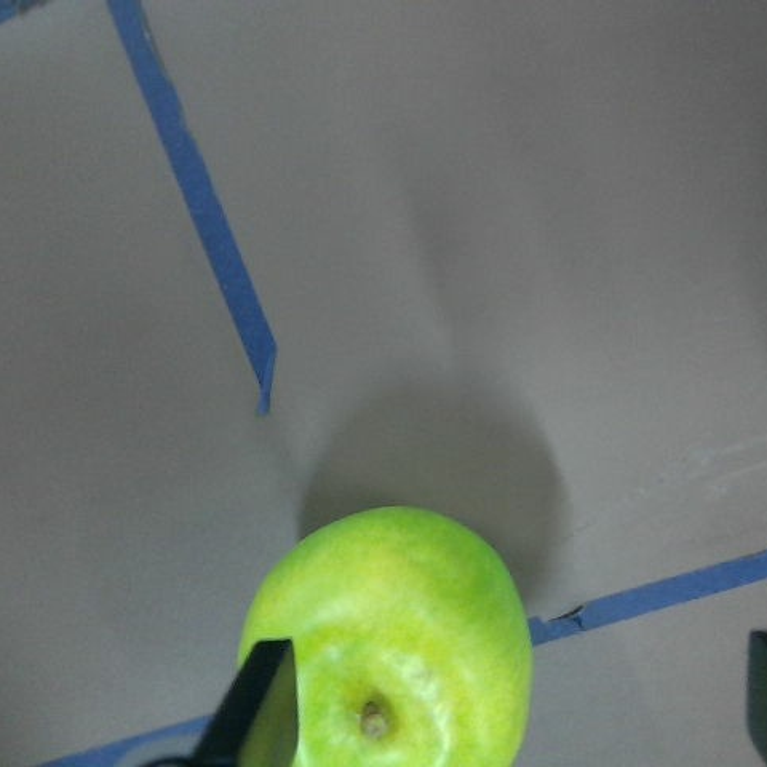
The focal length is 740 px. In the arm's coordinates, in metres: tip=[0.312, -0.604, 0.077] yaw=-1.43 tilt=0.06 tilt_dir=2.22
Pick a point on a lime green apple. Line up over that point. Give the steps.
Lime green apple: pixel (397, 603)
Going straight down, the gripper lands at: (513, 571)
Offset right in the picture ≈ -0.029 m
Offset up in the picture ≈ 0.000 m
Picture right, in the arm's axes = (cos(yaw), sin(yaw)) = (cos(-1.43), sin(-1.43)) = (0.140, -0.990)
Picture up, in the arm's axes = (-sin(yaw), cos(yaw)) = (0.990, 0.140)
Move = offset right × picture right + offset up × picture up = -0.029 × (0.140, -0.990) + 0.000 × (0.990, 0.140) = (-0.004, 0.029) m
New position = tip + move = (0.312, -0.604) + (-0.004, 0.029) = (0.308, -0.575) m
Length of the move = √((-0.004)² + 0.029²) = 0.029 m
Lined up before the move (within 0.02 m)? 0.029 ≥ 0.02, so no
